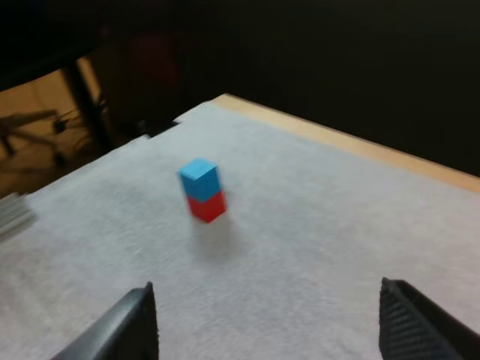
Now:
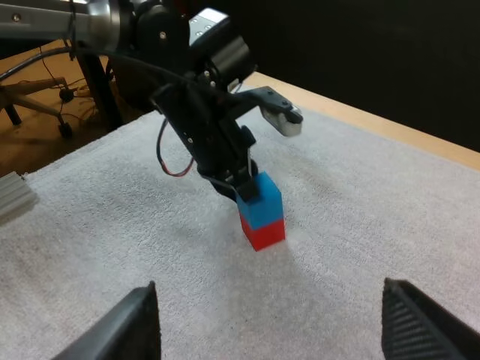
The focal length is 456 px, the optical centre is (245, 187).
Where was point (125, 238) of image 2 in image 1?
[119, 249]
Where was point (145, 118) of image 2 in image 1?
[134, 143]
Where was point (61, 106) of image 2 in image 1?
[54, 137]
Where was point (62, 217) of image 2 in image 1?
[60, 233]
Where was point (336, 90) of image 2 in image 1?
[314, 114]
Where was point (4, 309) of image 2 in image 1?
[7, 316]
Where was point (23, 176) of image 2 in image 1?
[23, 197]
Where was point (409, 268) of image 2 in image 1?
[376, 268]
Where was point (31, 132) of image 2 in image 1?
[24, 162]
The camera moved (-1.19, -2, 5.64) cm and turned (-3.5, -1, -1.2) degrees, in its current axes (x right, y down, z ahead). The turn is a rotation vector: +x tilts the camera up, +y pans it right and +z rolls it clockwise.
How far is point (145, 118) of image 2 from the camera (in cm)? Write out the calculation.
In image 1: (134, 143)
Lens distortion: small
Corrected for the turn = (134, 143) rotated by (3.5, 1, 1.2) degrees = (143, 113)
Shift in y = 113 − 118 = -5 px, too small to triangulate
Estimated depth ≈ 79.0 cm
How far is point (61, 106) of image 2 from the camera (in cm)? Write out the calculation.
In image 1: (54, 137)
Lens distortion: small
Corrected for the turn = (54, 137) rotated by (3.5, 1, 1.2) degrees = (63, 105)
Shift in x = 63 − 61 = 2 px, too small to triangulate
Estimated depth ≈ 261.4 cm
